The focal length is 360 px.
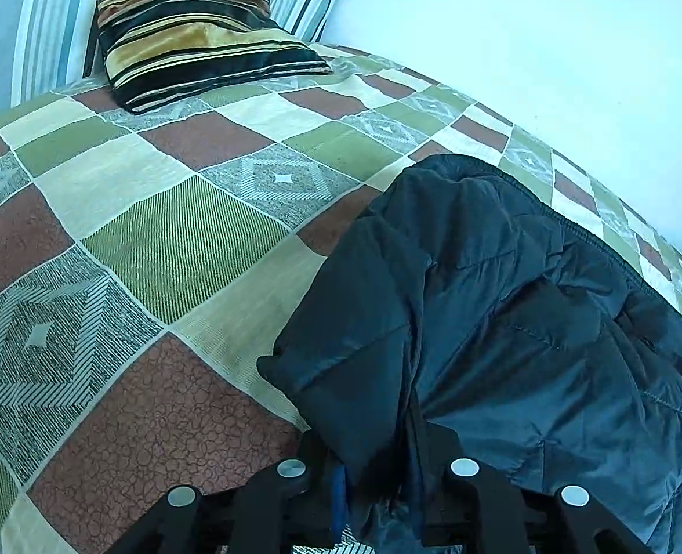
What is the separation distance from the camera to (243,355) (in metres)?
0.162

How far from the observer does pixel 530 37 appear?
61.8 centimetres

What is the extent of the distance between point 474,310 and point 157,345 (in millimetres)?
147

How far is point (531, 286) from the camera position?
0.594ft

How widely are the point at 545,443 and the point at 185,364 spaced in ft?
0.538

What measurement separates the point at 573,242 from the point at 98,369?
323 mm

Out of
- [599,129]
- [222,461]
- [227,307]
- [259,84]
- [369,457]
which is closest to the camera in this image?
[369,457]

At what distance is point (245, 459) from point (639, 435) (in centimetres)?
18.3

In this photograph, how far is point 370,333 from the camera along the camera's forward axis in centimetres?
12.0

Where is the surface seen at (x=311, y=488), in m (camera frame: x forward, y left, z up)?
(0.070, 0.008, -0.047)

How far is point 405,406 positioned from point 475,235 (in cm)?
10.3

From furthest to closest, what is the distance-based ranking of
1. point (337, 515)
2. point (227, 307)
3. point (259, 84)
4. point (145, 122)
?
point (259, 84)
point (145, 122)
point (227, 307)
point (337, 515)

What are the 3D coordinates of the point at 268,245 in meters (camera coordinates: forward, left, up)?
(0.223, 0.046, 0.020)

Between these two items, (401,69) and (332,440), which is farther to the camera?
(401,69)

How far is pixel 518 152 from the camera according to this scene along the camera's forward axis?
55.8cm

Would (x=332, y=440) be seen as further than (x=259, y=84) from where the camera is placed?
No

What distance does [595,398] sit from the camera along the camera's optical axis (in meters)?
0.128

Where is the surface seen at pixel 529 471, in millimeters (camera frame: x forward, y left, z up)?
(119, -78, -81)

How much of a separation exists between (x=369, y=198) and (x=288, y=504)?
0.262 m

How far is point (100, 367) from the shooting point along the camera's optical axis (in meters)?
0.133

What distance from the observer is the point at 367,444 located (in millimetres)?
90

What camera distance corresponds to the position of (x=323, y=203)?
0.273 metres

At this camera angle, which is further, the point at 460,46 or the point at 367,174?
the point at 460,46
